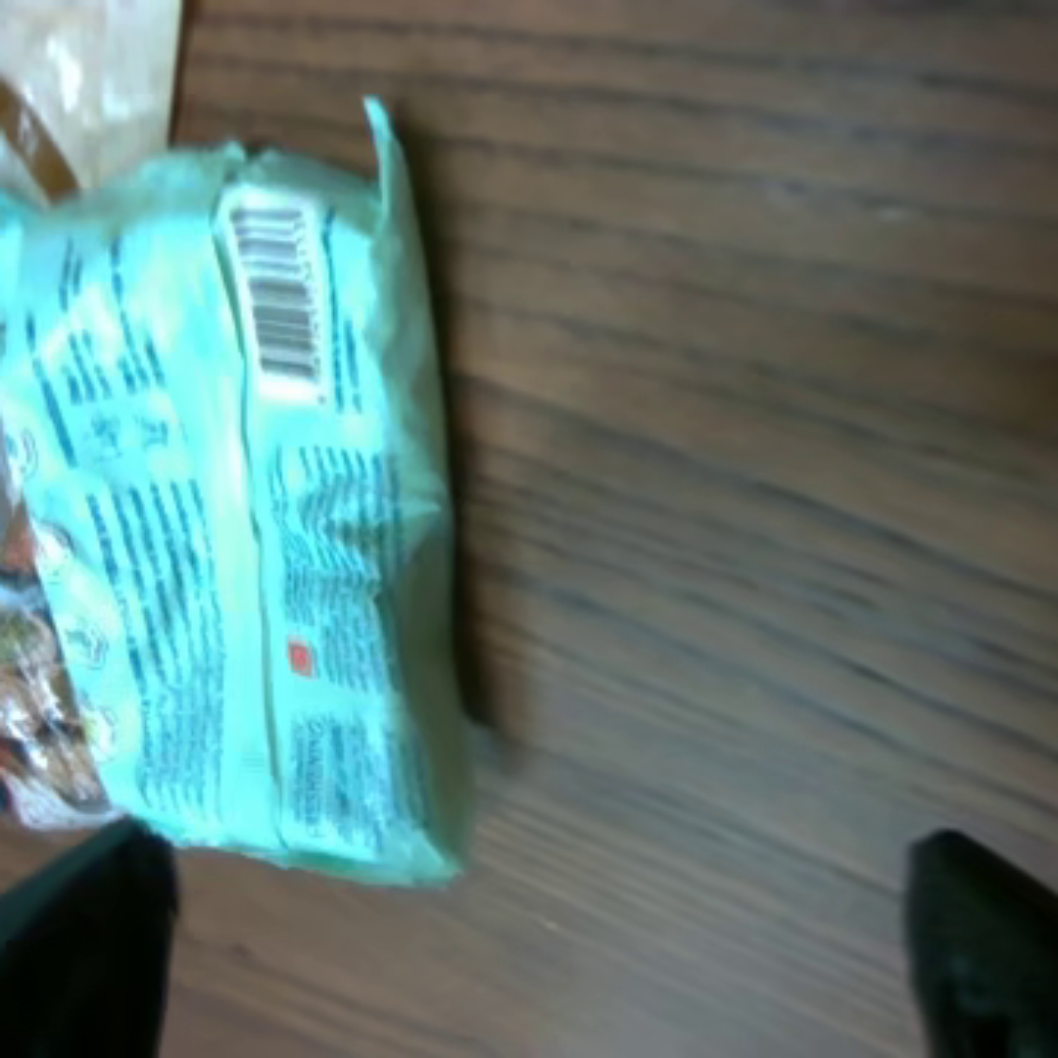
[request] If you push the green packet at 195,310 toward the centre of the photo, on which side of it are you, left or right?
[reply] Left.
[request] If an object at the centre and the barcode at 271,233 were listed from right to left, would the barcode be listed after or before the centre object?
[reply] After.
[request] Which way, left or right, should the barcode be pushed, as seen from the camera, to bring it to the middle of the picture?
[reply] Right.
